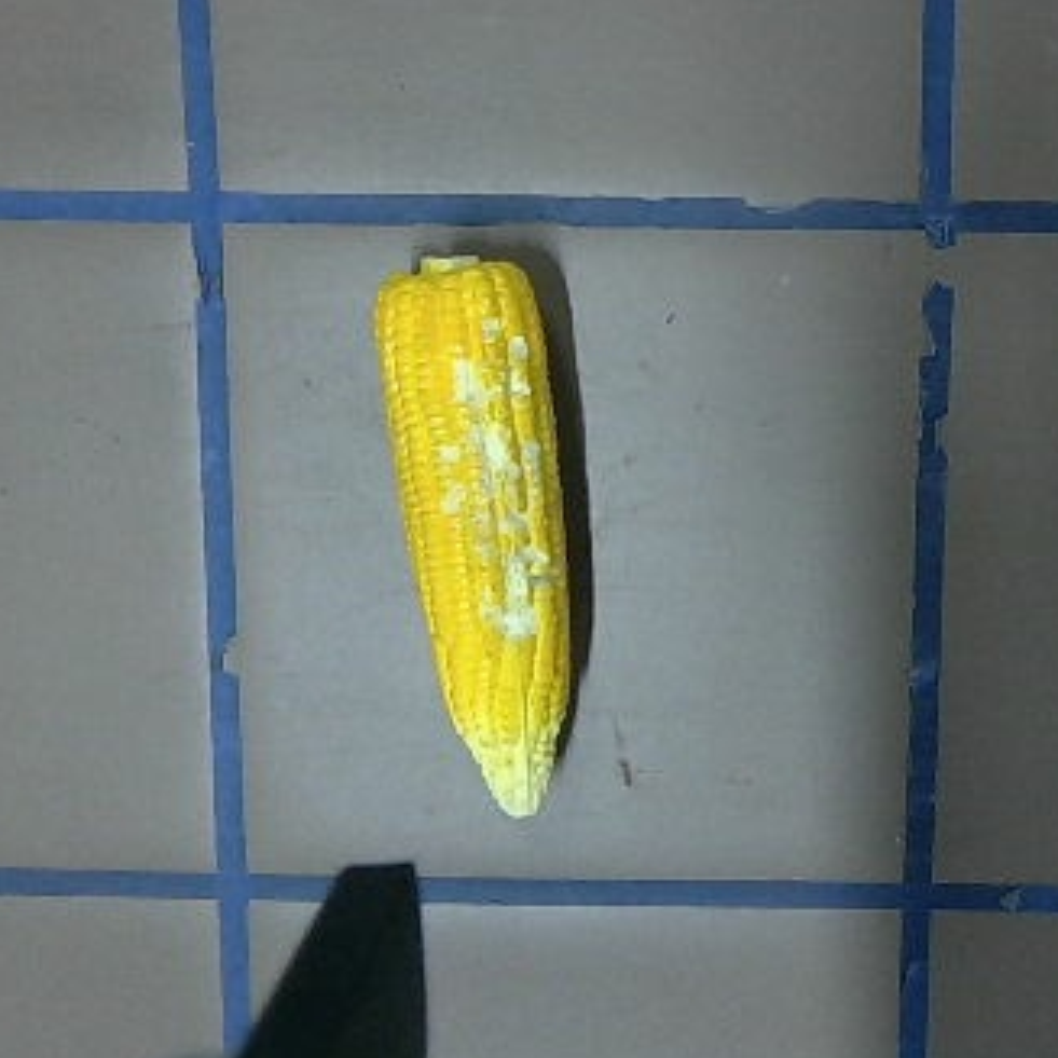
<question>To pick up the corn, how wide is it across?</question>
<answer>49 mm.</answer>
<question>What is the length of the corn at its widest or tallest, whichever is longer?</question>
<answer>190 mm.</answer>
